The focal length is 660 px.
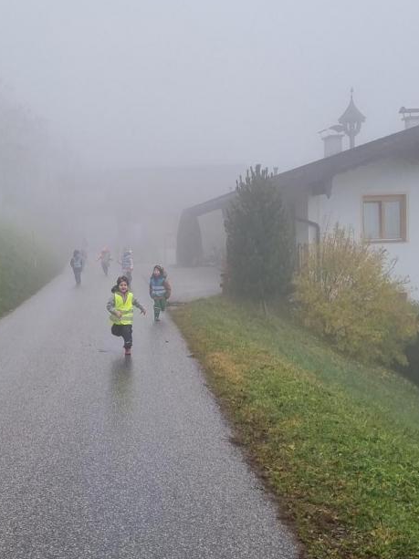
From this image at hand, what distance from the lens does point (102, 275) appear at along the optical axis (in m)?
33.6

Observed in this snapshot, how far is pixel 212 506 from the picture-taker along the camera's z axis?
5.27 m

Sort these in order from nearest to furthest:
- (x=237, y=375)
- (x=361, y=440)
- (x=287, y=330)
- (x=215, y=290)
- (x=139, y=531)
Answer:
(x=139, y=531) → (x=361, y=440) → (x=237, y=375) → (x=287, y=330) → (x=215, y=290)

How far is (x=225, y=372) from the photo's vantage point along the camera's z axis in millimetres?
10717

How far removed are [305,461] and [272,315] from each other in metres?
13.5

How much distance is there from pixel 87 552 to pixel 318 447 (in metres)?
3.19

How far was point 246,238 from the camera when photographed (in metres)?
21.2

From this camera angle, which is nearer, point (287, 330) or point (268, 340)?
point (268, 340)

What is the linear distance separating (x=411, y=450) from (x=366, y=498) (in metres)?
2.11

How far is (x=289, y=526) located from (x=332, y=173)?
19.2 meters

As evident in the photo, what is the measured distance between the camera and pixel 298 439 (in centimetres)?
715

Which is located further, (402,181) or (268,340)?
(402,181)

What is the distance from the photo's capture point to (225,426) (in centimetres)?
783

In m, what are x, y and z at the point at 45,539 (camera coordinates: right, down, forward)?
(-1.14, 1.81, 4.42)

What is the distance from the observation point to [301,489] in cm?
573

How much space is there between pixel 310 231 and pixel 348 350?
676 cm

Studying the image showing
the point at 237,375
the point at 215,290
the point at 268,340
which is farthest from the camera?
the point at 215,290

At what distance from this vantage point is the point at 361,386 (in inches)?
571

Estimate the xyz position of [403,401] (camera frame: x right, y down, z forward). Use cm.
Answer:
(417, 270, 1517)

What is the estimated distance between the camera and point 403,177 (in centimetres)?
2390

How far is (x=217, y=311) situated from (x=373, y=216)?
791cm

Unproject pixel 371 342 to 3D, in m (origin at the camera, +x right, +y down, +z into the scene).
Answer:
(4.26, 1.72, 18.59)
